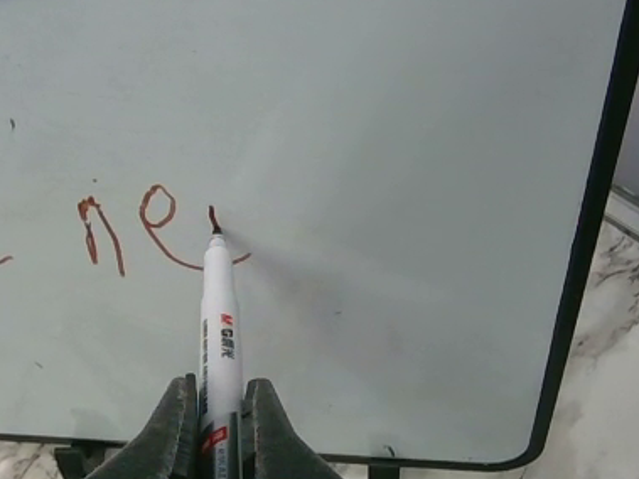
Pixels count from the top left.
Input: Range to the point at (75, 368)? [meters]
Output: Close to 0.255 meters.
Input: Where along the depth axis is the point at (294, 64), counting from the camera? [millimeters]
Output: The camera is 159 millimeters from the point at (294, 64).
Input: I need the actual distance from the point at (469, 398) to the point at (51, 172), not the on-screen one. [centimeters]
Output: About 15.9 centimeters, straight-line.
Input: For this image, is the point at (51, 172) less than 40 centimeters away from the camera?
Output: yep
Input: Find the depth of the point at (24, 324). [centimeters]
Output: Estimated at 23.9 centimeters.
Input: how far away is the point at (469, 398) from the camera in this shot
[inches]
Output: About 9.3 inches.
